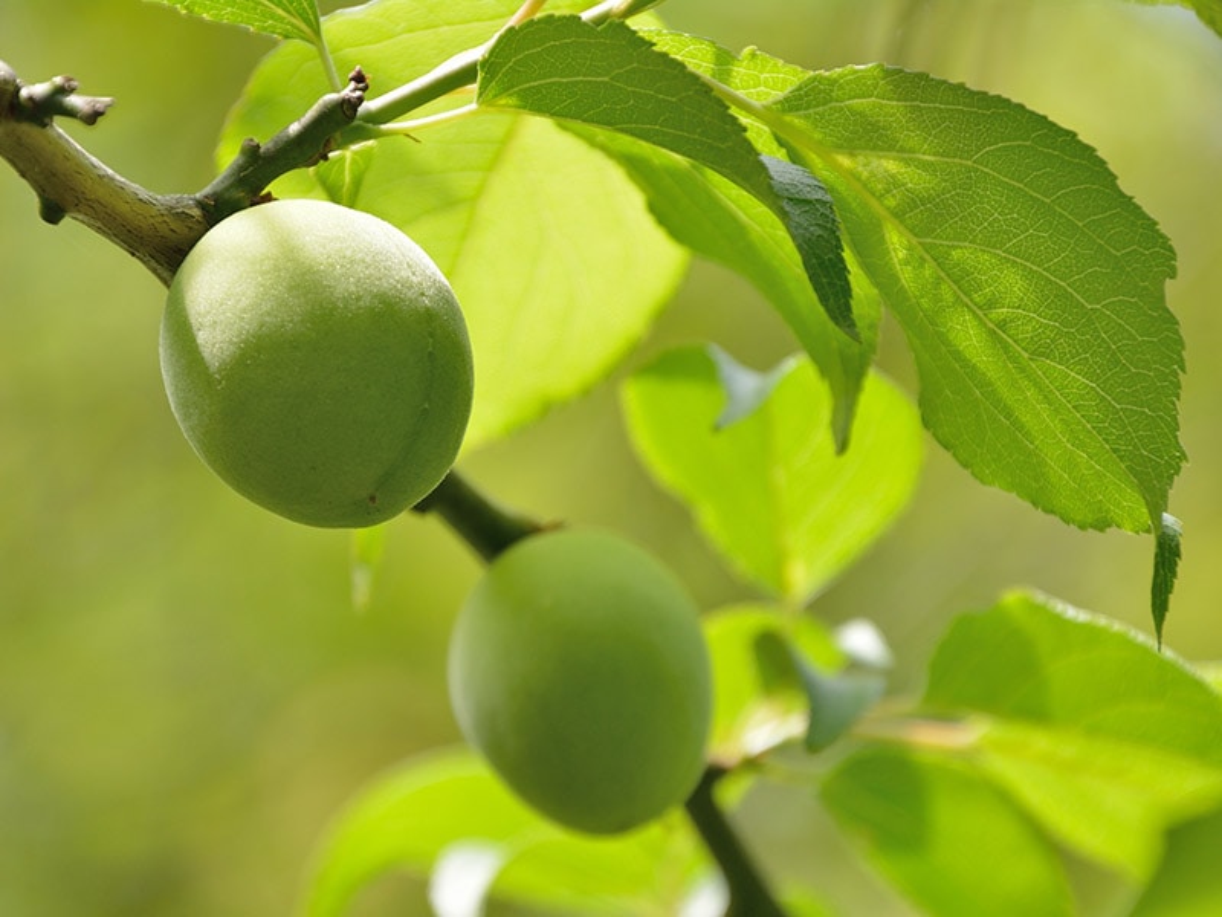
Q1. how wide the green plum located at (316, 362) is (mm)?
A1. Approx. 30 millimetres

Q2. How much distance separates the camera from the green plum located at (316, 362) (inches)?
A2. Approx. 8.6 inches

